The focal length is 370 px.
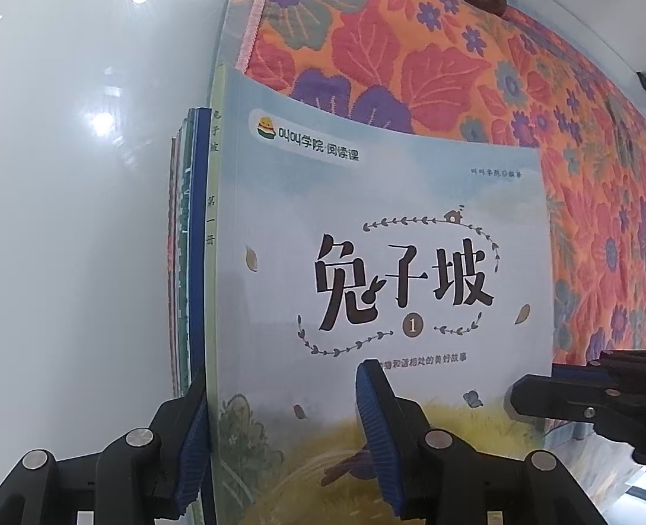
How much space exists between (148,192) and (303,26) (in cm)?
15.0

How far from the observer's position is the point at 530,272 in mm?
168

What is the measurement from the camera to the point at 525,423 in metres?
0.159

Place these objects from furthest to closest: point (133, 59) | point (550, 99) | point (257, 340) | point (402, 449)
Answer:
1. point (550, 99)
2. point (133, 59)
3. point (257, 340)
4. point (402, 449)

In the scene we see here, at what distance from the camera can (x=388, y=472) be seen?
7.4 cm

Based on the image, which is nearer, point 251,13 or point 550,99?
point 251,13

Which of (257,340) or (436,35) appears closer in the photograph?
(257,340)

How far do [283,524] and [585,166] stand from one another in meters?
0.411

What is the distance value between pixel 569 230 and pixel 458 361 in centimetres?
22.4

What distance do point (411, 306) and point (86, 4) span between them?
30.1 cm

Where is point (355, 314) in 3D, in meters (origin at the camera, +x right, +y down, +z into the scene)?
(0.012, 0.020, 0.139)

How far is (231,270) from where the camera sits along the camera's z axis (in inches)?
4.36

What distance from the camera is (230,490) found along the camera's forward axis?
0.099 metres

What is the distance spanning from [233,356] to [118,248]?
11.7 cm

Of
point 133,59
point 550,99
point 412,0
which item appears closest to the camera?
point 133,59

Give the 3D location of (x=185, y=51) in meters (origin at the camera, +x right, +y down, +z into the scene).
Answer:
(-0.086, -0.140, 0.198)

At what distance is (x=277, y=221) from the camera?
124mm

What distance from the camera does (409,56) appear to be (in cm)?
23.6

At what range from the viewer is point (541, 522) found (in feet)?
0.158

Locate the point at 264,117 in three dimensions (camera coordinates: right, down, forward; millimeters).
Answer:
(-20, -53, 124)

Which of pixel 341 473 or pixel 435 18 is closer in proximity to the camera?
pixel 341 473

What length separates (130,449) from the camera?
0.066 meters

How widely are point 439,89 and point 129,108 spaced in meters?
0.215
